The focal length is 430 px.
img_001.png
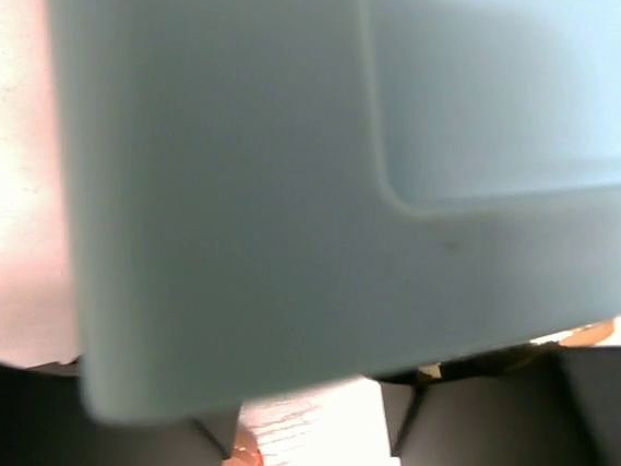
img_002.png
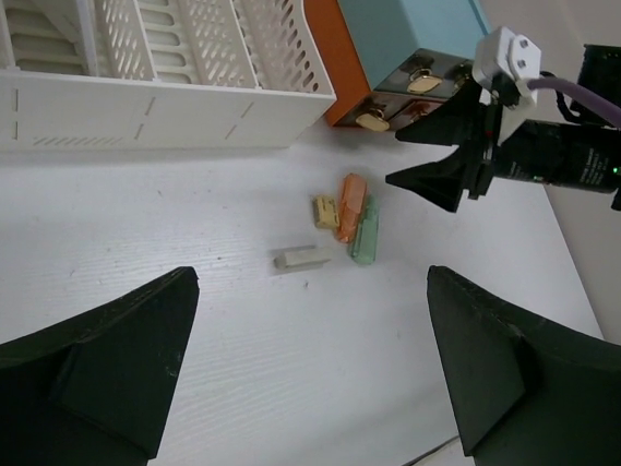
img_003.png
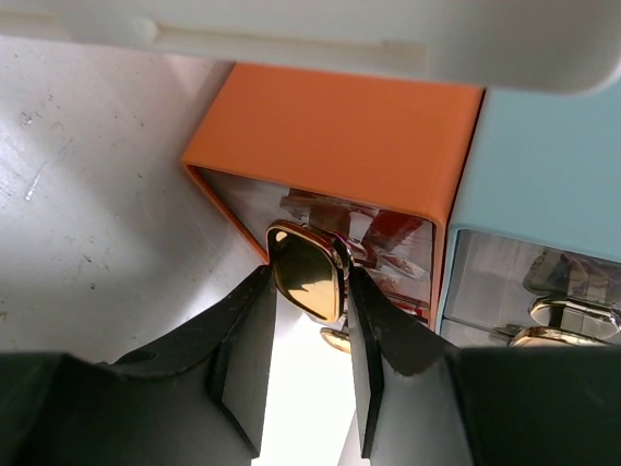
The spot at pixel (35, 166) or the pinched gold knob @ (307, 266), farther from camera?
the pinched gold knob @ (307, 266)
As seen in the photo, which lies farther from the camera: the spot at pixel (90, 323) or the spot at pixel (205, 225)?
the spot at pixel (205, 225)
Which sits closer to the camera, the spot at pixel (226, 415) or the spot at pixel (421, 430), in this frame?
the spot at pixel (421, 430)
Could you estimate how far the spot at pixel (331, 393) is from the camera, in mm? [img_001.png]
173 mm
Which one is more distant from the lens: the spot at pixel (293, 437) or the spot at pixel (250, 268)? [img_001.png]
the spot at pixel (293, 437)
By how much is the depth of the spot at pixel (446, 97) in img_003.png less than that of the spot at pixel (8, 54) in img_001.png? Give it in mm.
45 mm
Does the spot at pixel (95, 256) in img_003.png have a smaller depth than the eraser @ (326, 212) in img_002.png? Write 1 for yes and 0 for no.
1
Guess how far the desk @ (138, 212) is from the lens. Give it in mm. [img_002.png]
343 mm
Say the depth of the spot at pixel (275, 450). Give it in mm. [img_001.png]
167 mm
